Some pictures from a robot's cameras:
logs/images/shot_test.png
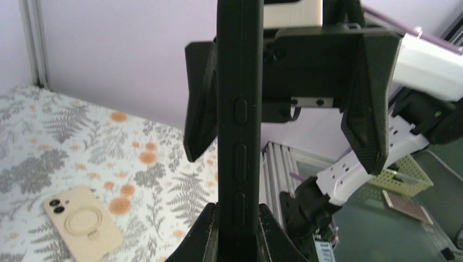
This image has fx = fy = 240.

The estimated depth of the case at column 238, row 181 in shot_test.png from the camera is 6.9 cm.
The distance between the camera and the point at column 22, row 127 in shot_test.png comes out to 53.9 cm.
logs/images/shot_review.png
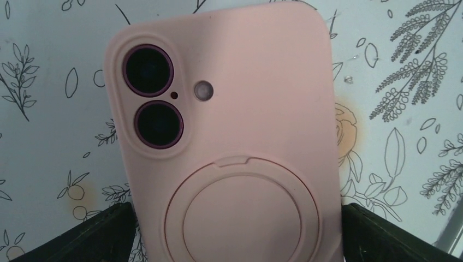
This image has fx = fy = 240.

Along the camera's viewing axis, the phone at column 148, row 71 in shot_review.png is 7.5 cm out.
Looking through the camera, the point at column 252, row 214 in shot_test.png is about 7.0 cm away.
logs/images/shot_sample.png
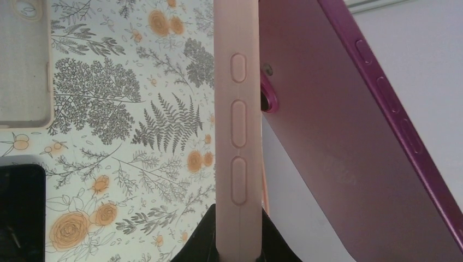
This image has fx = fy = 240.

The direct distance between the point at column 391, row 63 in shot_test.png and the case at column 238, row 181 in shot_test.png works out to 10.6 cm.
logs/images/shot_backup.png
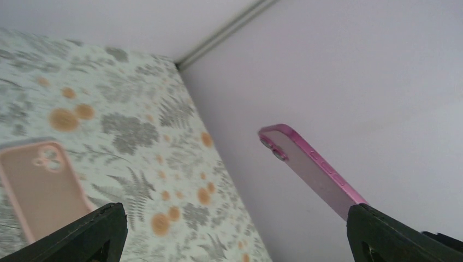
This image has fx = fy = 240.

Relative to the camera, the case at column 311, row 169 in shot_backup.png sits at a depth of 20.0 cm.
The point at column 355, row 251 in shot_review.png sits 8.2 cm from the camera.
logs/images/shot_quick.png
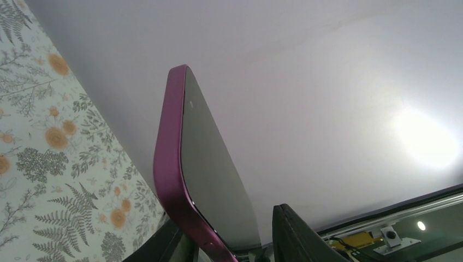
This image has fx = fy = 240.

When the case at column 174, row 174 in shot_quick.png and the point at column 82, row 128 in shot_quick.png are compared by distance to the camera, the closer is the case at column 174, row 174 in shot_quick.png.
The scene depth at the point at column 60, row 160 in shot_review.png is 9.2 cm.
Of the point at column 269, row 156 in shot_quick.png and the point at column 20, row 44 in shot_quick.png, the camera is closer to the point at column 20, row 44 in shot_quick.png.
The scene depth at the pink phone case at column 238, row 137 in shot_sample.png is 6.0 cm.
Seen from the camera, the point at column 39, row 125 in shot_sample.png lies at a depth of 23.5 cm.
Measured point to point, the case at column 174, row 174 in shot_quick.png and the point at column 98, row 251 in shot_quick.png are 46.1 cm apart.
